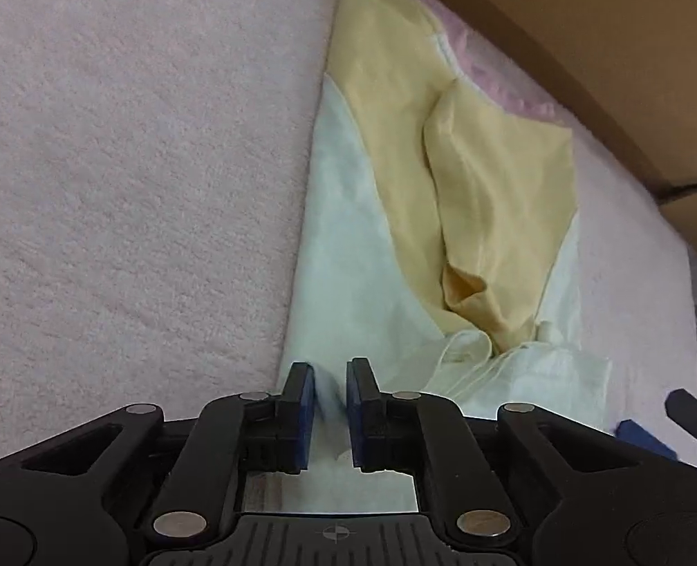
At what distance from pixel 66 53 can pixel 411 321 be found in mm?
164

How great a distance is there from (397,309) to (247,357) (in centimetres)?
6.3

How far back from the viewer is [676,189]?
439 millimetres

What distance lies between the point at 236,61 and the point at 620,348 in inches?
12.43

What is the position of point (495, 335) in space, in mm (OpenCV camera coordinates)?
(65, 24, 226)

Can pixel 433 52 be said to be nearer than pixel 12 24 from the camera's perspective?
No

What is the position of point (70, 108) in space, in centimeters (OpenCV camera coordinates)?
(-9.2, -5.7, 14.8)

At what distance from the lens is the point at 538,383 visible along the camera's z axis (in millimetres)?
232

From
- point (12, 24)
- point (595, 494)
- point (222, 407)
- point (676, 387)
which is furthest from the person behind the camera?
point (676, 387)

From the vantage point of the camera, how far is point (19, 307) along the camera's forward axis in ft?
0.43

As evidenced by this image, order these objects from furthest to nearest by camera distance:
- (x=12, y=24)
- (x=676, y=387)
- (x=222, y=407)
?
(x=676, y=387), (x=12, y=24), (x=222, y=407)

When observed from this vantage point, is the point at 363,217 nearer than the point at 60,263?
No

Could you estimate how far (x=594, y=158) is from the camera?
0.38 m

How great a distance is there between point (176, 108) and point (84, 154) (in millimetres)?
39

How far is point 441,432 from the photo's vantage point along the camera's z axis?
9.0cm

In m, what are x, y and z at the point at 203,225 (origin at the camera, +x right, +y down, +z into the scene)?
(-0.049, -0.019, 0.171)

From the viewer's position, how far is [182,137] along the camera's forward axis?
0.17m

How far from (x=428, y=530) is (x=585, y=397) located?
227mm

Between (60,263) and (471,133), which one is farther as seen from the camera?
(471,133)

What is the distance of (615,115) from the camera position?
14.34 inches

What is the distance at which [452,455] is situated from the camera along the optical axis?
0.08 meters

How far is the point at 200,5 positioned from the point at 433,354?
168 mm

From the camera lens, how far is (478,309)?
217 mm
